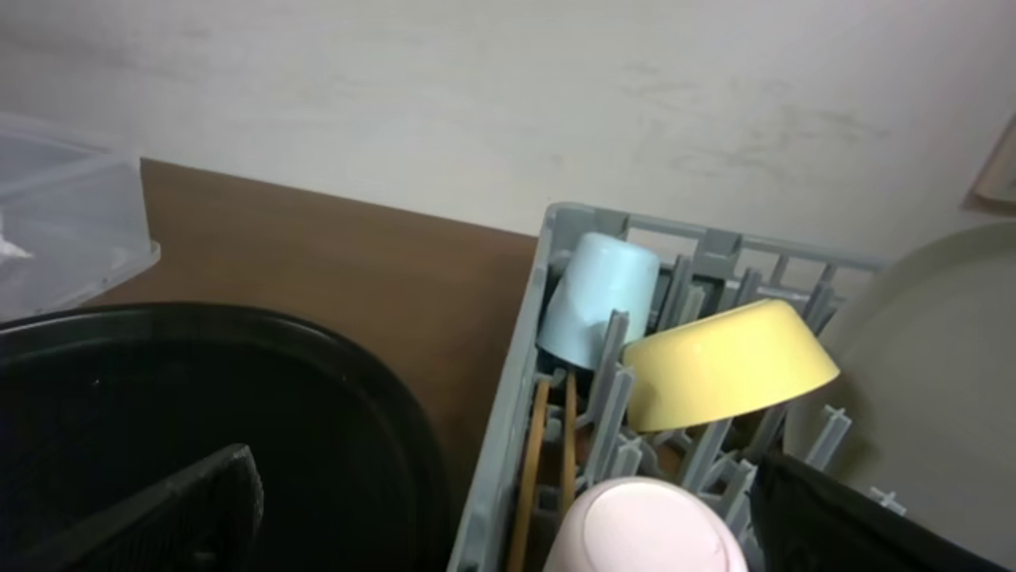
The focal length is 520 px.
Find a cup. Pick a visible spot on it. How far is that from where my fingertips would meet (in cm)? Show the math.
Where the fingertips would meet: pixel (502, 474), depth: about 9.5 cm
Cup: pixel (608, 280), depth: about 33.4 cm
Forward = object depth - fingertip depth = 33.4 - 9.5 = 23.9 cm
Right of the fingertips: about 6.8 cm
Down from the fingertips: about -3.8 cm
Straight-line distance = sqrt(forward^2 + right^2 + down^2) = sqrt(23.9^2 + 6.8^2 + (-3.8)^2) = 25.1 cm
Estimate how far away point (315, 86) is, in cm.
61.2
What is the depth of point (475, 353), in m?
0.410
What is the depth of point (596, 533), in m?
0.157
